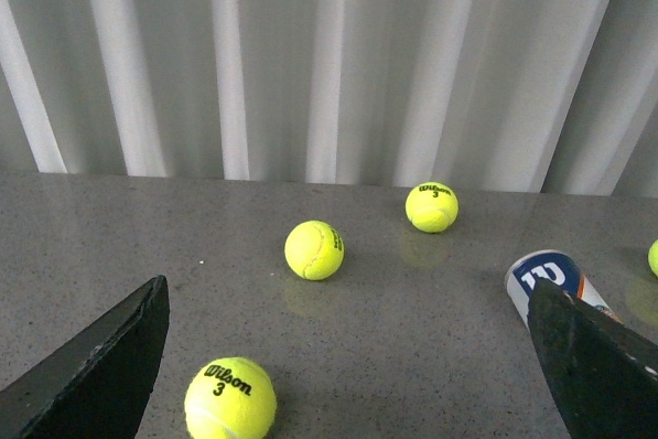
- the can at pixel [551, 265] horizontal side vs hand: right
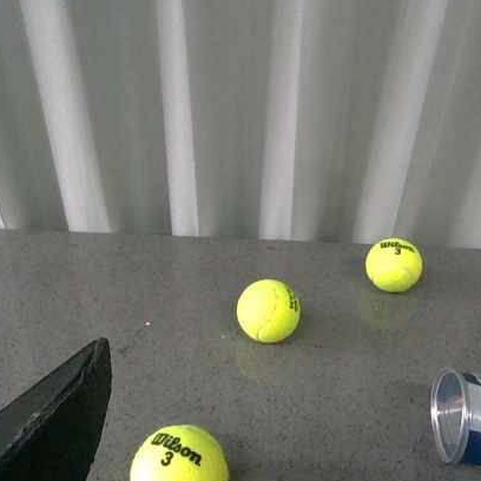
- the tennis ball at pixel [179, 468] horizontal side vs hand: left
